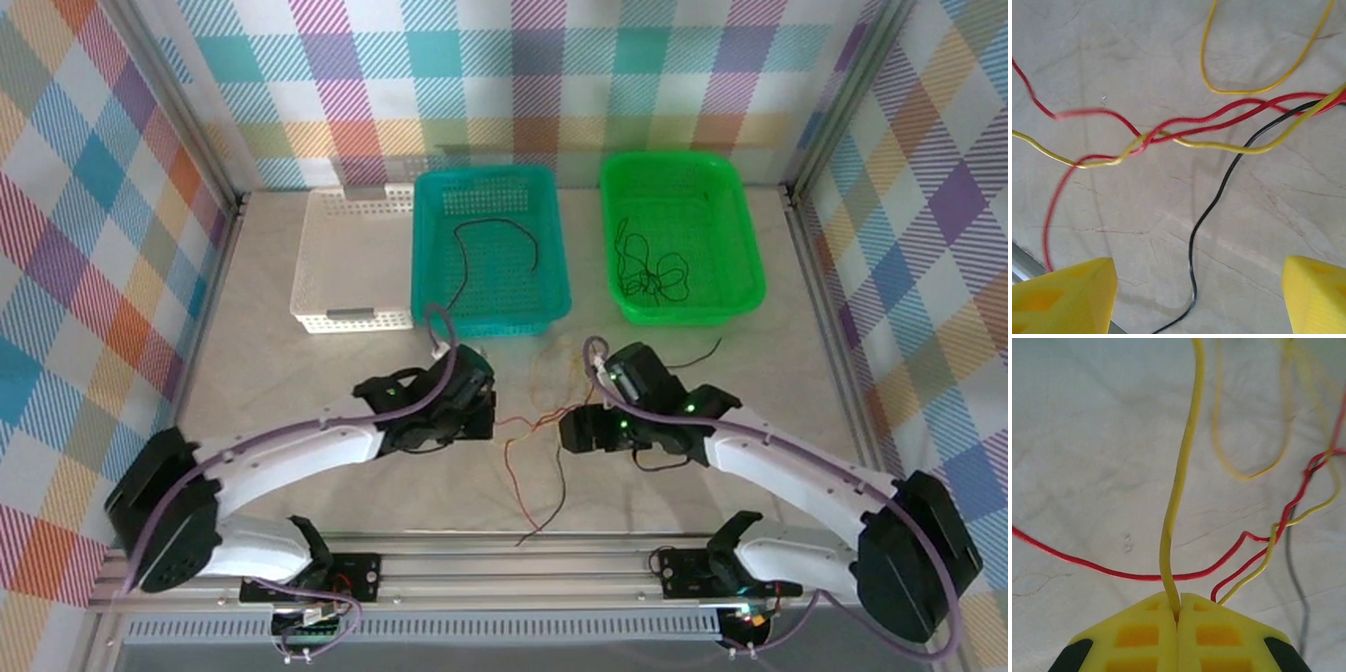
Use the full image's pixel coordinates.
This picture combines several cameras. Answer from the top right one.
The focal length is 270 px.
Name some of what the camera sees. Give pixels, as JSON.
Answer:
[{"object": "black wire", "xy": [1213, 202]}]

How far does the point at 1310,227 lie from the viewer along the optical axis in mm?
144

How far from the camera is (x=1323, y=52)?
13.8cm

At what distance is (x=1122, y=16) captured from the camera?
203 millimetres

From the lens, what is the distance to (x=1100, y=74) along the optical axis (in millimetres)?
217

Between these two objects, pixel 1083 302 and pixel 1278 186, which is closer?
pixel 1083 302

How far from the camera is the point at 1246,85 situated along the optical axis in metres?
0.159

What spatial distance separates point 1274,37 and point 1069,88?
0.168 meters

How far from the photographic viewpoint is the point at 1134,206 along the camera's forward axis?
0.205 metres

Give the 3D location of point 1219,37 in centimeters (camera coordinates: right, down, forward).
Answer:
(2.5, -8.0, 16.6)

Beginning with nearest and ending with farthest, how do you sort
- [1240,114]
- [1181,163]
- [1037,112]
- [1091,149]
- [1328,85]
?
[1328,85] → [1240,114] → [1181,163] → [1091,149] → [1037,112]

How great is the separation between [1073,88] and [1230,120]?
142 millimetres

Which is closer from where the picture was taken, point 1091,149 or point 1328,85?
point 1328,85

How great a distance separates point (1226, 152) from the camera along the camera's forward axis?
16.7 cm

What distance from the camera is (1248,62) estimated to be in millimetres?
158

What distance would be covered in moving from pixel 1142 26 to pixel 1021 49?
143mm

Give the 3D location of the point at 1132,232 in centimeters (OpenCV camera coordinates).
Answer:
(-3.4, 4.9, 20.6)

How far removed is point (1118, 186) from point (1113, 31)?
0.385ft
